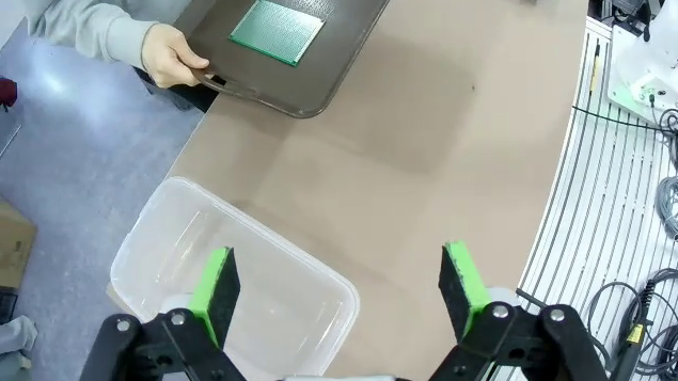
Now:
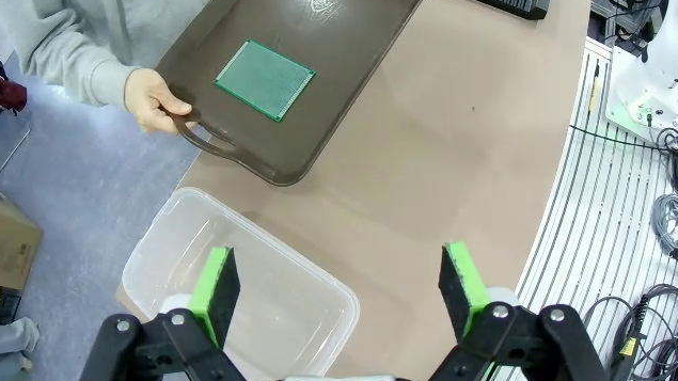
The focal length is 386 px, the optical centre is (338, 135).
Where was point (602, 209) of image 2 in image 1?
[606, 192]
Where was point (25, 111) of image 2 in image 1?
[16, 106]
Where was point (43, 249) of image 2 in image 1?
[37, 244]
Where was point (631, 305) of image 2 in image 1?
[637, 291]
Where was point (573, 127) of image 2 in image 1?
[575, 108]
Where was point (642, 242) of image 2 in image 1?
[646, 226]
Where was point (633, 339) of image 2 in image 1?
[640, 326]
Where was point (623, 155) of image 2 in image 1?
[625, 136]
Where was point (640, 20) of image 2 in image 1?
[636, 1]
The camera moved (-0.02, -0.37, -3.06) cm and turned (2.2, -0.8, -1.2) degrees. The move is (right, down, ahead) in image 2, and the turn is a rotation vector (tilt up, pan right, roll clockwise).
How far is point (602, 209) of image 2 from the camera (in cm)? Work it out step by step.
Match in image 1: (606, 192)
Lens distortion: too large to triangulate
Depth by eye ≈ 69.1 cm
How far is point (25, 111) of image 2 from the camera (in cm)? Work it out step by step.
Match in image 1: (16, 106)
Lens distortion: too large to triangulate
Depth by eye ≈ 184.0 cm
